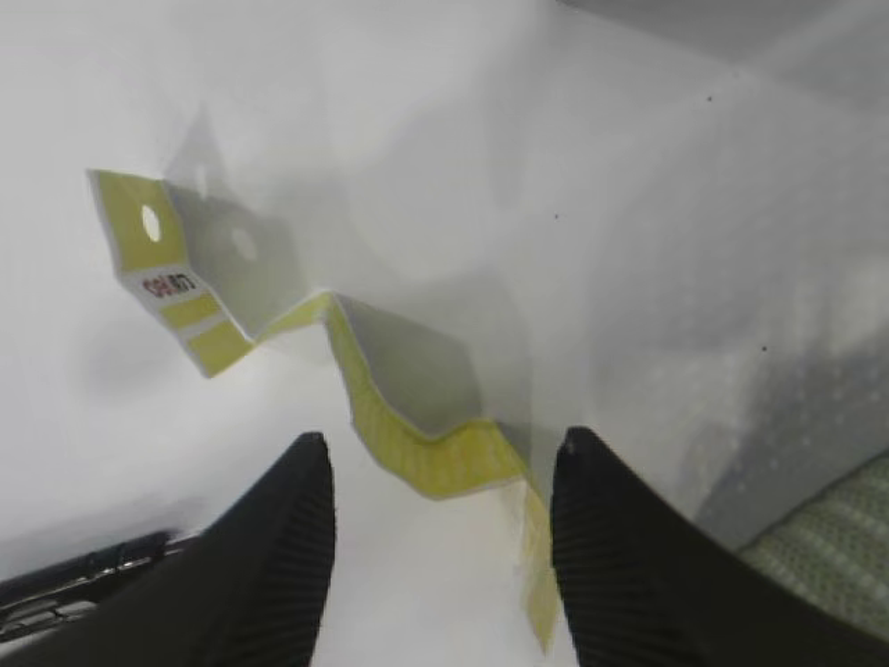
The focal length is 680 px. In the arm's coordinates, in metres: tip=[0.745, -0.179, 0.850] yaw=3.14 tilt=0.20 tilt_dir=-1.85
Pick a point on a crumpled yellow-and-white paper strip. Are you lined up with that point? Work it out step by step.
Crumpled yellow-and-white paper strip: at (434, 464)
Where the gripper would land: (425, 360)
Gap right in the picture ≈ 0.001 m
Gap up in the picture ≈ -0.017 m
Picture right, in the arm's axes = (cos(yaw), sin(yaw)) = (cos(3.14), sin(3.14)) = (-1.000, 0.002)
Picture up, in the arm's axes = (-sin(yaw), cos(yaw)) = (-0.002, -1.000)
Move = gap right × picture right + gap up × picture up = 0.001 × (-1.000, 0.002) + (-0.017) × (-0.002, -1.000) = (-0.001, 0.017) m
Goal = tip + move = (0.745, -0.179) + (-0.001, 0.017) = (0.744, -0.162) m
Distance to move = √((-0.001)² + 0.017²) = 0.017 m
Lined up (within 0.02 m)? 0.017 < 0.02, so yes
